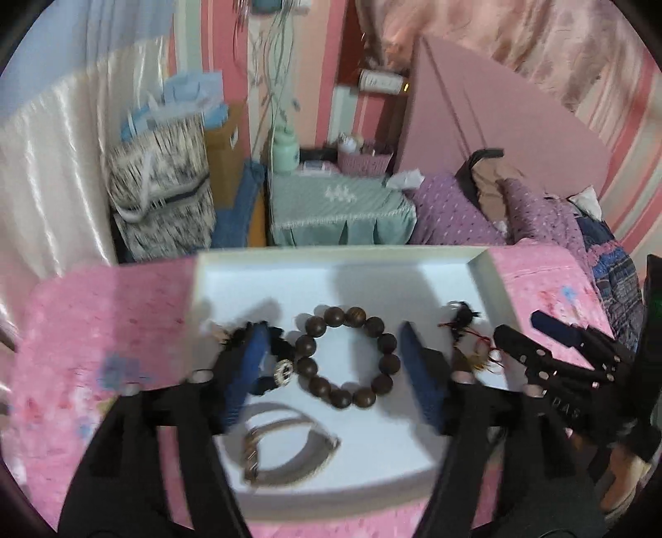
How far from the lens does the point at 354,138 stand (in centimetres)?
84.8

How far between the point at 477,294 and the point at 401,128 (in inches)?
28.18

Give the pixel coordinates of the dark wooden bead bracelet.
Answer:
(347,360)

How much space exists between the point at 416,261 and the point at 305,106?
744 millimetres

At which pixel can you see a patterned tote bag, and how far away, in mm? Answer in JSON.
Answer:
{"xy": [161, 207], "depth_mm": 470}

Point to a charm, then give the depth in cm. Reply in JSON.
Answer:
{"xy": [284, 372], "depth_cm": 19.0}

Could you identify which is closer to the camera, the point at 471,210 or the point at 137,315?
the point at 137,315

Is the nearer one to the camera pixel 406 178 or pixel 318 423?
pixel 318 423

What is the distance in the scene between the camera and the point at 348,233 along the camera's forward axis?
0.79 meters

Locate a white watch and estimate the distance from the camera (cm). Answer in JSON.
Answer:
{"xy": [285, 447], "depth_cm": 16.3}

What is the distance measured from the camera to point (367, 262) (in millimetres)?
265

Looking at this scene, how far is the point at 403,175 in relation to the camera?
0.83 m

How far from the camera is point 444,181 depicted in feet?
2.81

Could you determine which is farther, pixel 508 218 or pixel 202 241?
pixel 508 218

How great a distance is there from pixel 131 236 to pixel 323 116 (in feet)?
2.37

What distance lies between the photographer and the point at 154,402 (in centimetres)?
6.4

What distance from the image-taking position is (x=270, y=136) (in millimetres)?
797

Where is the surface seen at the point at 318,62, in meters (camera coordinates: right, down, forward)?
(-0.040, -0.646, 0.633)

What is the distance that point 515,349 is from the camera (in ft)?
0.46

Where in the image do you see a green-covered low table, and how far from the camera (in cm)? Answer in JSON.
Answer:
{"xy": [339, 207], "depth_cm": 78.5}

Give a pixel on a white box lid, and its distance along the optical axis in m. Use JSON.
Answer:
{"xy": [331, 260], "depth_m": 0.255}

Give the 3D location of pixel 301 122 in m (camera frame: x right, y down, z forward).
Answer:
(-0.103, -0.502, 0.806)

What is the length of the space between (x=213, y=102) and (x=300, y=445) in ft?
2.69
